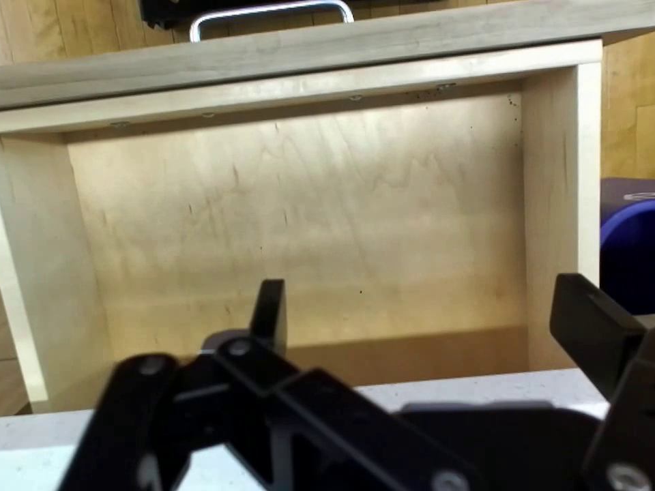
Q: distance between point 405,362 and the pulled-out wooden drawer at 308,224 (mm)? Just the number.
139
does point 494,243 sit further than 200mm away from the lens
yep
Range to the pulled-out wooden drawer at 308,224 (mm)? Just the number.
386
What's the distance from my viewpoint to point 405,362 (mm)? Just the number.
409
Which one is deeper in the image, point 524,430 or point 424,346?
point 424,346
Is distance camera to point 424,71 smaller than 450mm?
yep
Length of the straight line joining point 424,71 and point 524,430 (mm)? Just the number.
219
